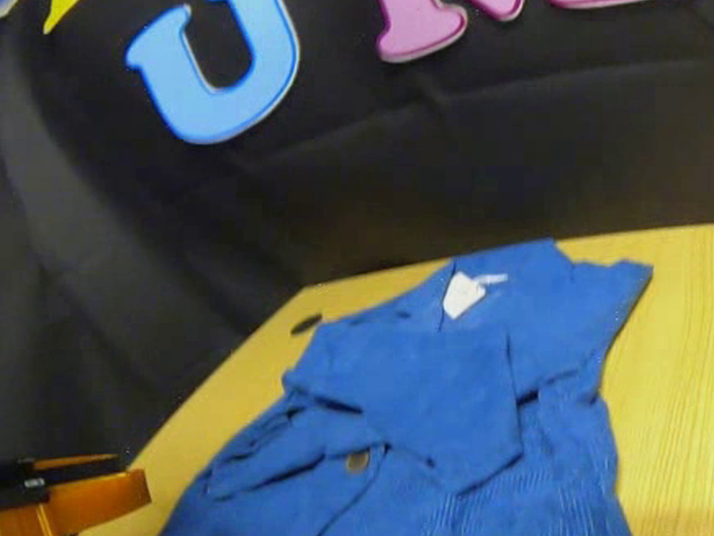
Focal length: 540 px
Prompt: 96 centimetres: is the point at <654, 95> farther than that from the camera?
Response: no

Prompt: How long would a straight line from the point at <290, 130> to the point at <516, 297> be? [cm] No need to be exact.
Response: ~44 centimetres

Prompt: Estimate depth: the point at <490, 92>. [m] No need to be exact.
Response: ~0.56 metres

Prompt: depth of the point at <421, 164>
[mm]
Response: ~681 millimetres

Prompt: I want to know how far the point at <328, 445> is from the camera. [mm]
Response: ~430 millimetres

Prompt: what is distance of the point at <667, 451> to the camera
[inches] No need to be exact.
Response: ~10 inches

